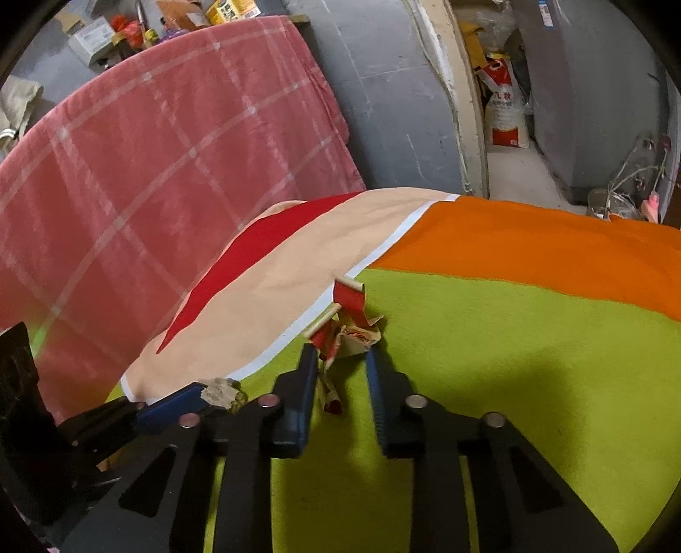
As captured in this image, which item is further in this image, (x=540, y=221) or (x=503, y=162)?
(x=503, y=162)

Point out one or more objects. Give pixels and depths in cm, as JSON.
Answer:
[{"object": "crumpled red-and-tan wrapper", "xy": [347, 323], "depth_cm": 11.8}, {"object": "pink checked blanket", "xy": [149, 170], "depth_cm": 17.8}]

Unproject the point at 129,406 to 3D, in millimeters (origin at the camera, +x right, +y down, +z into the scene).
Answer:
(-138, 81, 117)

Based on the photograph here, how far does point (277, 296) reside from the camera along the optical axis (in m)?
0.16

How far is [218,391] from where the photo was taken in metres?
0.13

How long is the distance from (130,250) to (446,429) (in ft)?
0.85

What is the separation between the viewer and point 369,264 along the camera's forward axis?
0.15 m

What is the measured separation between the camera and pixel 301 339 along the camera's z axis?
13.9 centimetres

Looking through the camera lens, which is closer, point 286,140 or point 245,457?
point 245,457

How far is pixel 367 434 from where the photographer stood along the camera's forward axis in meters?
0.10

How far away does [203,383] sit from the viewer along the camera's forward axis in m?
0.14

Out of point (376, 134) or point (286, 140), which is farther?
point (376, 134)

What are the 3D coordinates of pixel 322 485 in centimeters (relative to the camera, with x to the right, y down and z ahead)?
(-0.7, 8.9, 9.0)

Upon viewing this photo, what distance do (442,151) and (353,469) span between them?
0.54m

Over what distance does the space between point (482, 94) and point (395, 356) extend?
1.42 metres

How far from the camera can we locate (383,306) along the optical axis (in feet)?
0.42

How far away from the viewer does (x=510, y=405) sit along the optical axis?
3.10 inches
